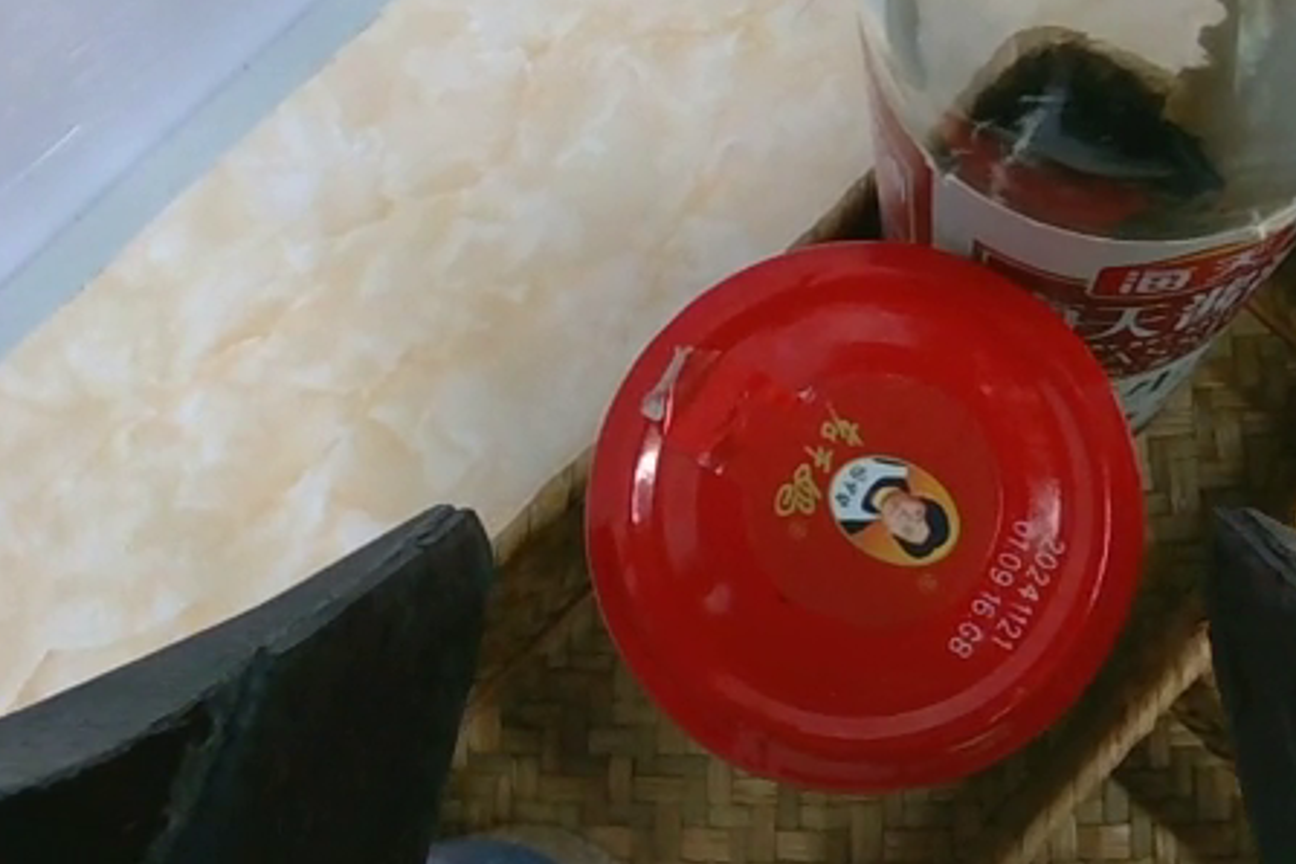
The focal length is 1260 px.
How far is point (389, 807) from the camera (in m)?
0.119
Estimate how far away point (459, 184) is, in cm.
31.3
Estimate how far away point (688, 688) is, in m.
0.142
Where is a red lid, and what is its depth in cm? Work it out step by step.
Location: (865, 485)
Edge pixels: (590, 517), (1140, 517)
Size in pixels = 1140 - 590 = 550 px
Real size ~ 6.5 cm
Distance from the camera = focal length * real size / size in pixels = 1260 * 6.5 / 550 = 14.9 cm
